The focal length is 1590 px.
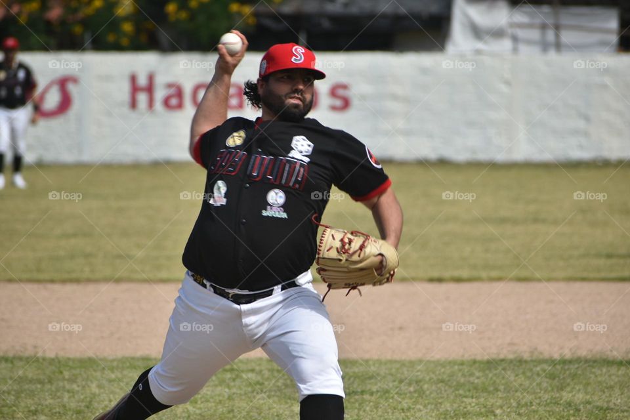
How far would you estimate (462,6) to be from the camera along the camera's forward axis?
1737 inches

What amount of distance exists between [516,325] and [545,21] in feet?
102

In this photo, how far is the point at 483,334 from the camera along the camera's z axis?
42.5ft

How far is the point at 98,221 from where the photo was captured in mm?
23484

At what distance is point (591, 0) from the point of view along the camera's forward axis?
46375mm

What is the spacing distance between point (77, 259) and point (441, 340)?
724cm

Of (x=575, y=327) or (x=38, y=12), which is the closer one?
(x=575, y=327)

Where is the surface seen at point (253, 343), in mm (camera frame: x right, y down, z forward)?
(-273, 595, 7078)

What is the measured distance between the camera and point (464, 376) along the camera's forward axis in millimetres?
10828

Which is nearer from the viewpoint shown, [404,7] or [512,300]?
[512,300]

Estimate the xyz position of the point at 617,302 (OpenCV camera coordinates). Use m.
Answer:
(2.80, 0.85, 14.71)

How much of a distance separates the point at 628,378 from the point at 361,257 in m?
4.17

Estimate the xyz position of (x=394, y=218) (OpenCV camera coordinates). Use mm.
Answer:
(365, 38, 7273)

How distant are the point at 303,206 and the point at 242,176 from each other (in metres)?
0.31

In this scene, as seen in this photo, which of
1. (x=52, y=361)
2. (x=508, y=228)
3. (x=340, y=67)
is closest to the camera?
(x=52, y=361)

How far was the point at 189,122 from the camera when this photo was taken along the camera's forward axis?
3759 cm

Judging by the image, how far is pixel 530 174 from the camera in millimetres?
34562

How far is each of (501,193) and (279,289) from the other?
22.5 meters

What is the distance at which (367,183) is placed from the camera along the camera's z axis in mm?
7207

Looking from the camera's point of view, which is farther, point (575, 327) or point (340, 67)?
point (340, 67)

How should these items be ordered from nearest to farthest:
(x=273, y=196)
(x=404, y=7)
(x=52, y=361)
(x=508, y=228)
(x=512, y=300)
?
1. (x=273, y=196)
2. (x=52, y=361)
3. (x=512, y=300)
4. (x=508, y=228)
5. (x=404, y=7)

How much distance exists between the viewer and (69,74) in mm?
37469

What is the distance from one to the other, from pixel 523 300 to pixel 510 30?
1131 inches
